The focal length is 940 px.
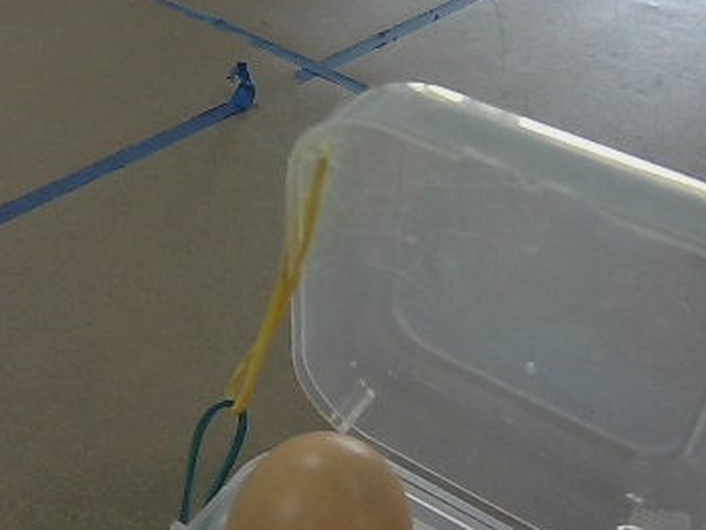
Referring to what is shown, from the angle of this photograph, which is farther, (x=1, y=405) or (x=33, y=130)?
(x=33, y=130)

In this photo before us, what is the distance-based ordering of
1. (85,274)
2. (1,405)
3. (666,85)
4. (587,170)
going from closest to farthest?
(587,170), (1,405), (85,274), (666,85)

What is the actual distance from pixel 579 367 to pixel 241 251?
0.621ft

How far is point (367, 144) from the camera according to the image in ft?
0.587

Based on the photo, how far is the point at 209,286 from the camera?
0.346 meters

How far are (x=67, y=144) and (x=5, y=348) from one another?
131 mm

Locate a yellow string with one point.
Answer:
[276, 302]

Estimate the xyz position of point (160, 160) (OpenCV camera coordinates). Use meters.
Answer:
(-0.084, -0.046, 0.411)

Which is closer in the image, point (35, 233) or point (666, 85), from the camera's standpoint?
point (35, 233)

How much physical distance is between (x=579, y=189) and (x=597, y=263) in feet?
0.088

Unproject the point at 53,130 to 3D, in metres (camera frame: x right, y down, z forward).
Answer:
(-0.134, -0.060, 0.420)

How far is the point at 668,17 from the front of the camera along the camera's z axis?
24.27 inches

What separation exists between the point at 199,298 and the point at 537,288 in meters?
0.174

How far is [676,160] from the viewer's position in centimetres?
46.0

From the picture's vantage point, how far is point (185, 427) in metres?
0.292

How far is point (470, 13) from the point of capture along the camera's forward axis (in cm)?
58.6

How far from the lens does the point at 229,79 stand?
1.502 feet

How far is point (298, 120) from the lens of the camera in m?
0.451
